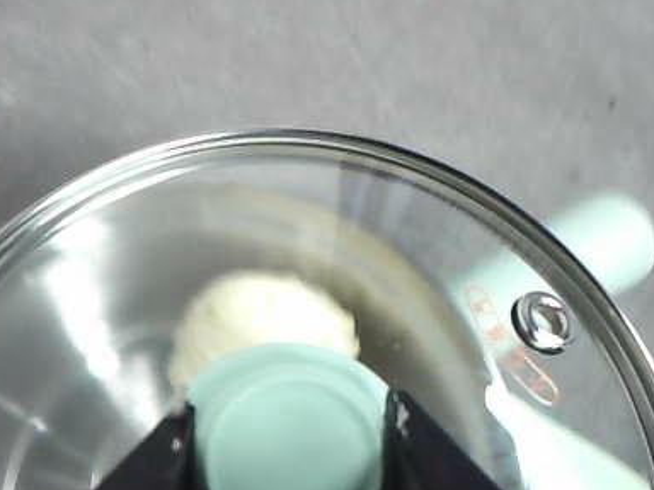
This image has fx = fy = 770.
depth of point (428, 227): 0.18 metres
3D dist point (411, 274) to the blurred bun at (261, 315): 0.04 metres
deeper object, point (356, 475) vs the blurred bun at (261, 315): The blurred bun at (261, 315)
depth to point (116, 177): 0.17 metres
dist point (356, 475) to point (108, 478): 0.03 metres
depth difference (point (576, 140) farther than point (411, 274)): 0.22 metres
proximity winner point (642, 303) vs point (108, 478): Point (108, 478)
